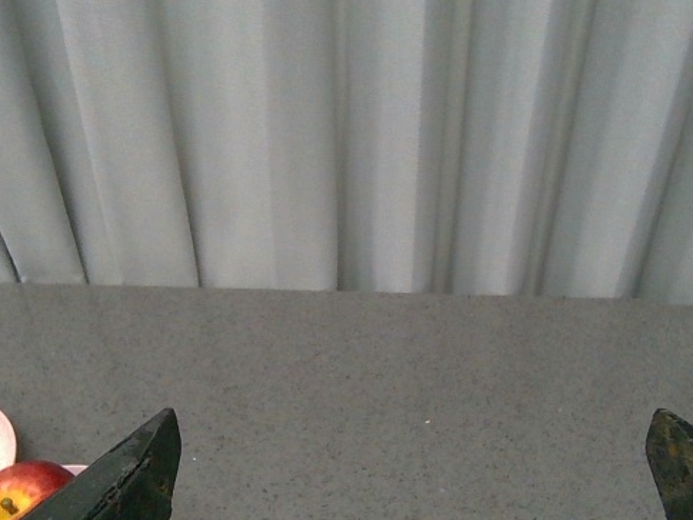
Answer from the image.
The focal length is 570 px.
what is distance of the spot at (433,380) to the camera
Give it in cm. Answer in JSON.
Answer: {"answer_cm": 54.1}
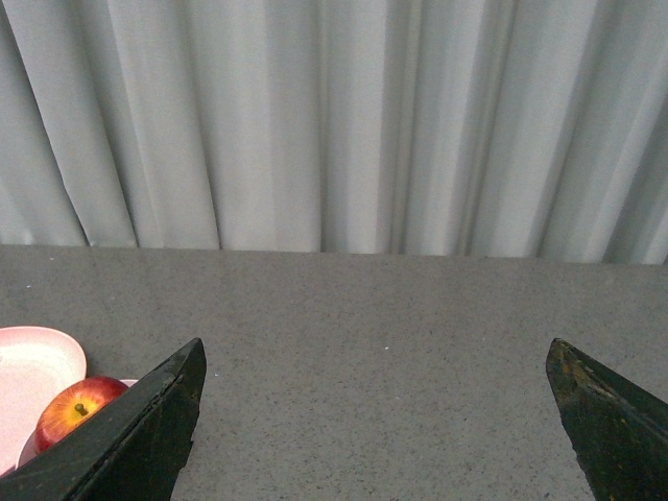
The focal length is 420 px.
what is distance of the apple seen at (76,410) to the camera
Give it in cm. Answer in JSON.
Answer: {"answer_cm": 30.4}
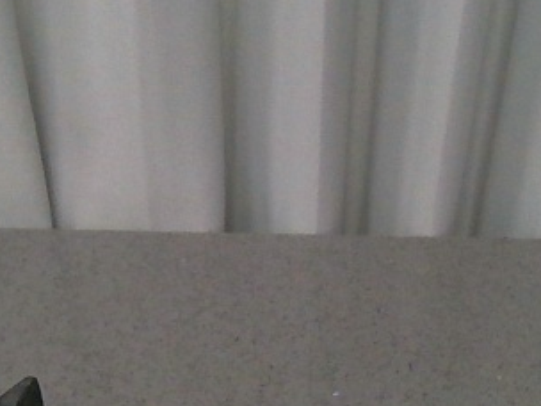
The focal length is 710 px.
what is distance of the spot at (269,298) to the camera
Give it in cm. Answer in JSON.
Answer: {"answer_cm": 60.2}
